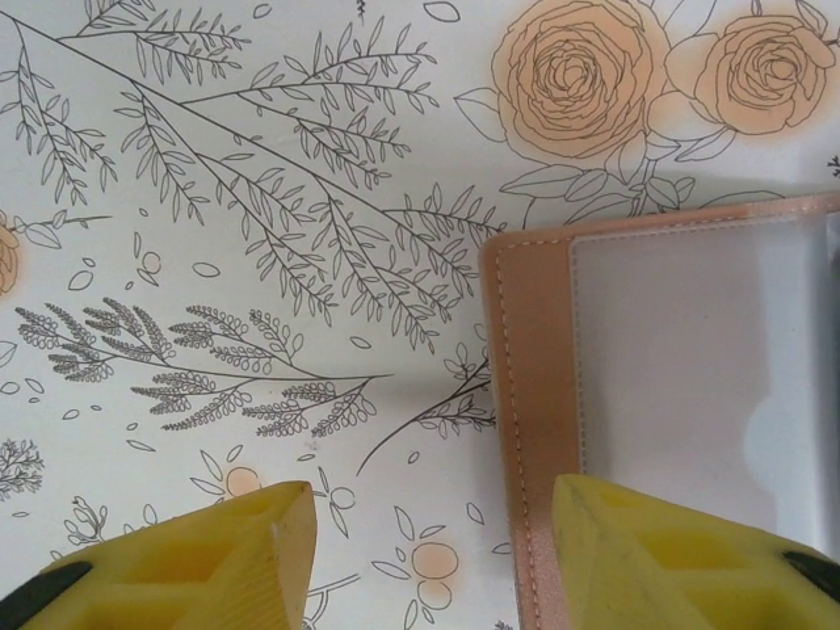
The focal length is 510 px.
Input: Give me the side offset to the card holder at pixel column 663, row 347, measured from the fingertips. Give it in cm. No need to be exact. Don't use digits.
Output: right by five centimetres
Input: Determine if the end effector, advanced 1.2 centimetres along its pointing direction, would still be short of the card holder.
Output: yes
Input: how about the card holder, up or down from the gripper's centerline in the gripper cam?
Output: up
